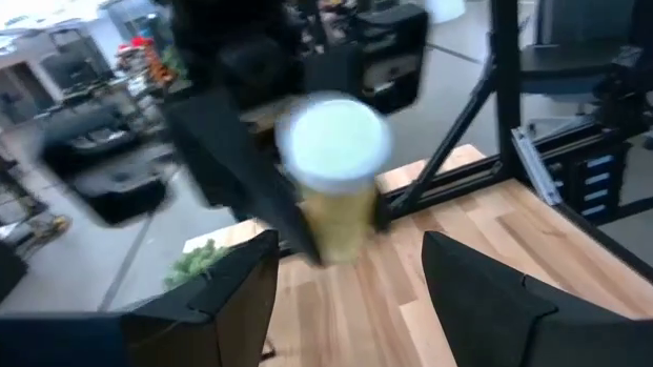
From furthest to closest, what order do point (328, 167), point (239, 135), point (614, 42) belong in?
1. point (614, 42)
2. point (239, 135)
3. point (328, 167)

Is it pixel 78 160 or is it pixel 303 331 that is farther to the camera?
pixel 303 331

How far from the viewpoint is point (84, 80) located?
4.565 meters

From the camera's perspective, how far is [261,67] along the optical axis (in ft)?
0.483

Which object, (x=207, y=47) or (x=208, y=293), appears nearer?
(x=208, y=293)

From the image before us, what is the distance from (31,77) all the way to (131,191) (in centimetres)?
571.3

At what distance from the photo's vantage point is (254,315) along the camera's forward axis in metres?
0.078

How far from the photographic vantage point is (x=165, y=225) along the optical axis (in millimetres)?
2790

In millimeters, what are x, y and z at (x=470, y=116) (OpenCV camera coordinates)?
(259, -121, 612)

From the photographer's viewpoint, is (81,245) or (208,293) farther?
(81,245)

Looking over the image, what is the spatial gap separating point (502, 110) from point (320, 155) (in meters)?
0.633

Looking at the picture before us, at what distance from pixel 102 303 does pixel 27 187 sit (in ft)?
9.156

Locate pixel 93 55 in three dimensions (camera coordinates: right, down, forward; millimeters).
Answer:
(-3107, -1707, 4508)

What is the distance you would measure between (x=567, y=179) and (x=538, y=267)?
28.6 centimetres

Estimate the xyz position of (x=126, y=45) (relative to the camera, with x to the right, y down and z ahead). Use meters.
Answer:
(-2.724, -1.878, 4.626)

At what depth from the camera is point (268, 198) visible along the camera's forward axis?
12.4 cm

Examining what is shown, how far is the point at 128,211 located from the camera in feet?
0.578

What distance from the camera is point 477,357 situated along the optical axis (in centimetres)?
7.6

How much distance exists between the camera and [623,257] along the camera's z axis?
47.6 centimetres

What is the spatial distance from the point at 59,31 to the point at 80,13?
34.6cm

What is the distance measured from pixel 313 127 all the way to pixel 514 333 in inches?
2.59

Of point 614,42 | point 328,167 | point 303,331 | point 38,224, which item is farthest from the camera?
point 38,224

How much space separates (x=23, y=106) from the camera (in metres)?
4.378
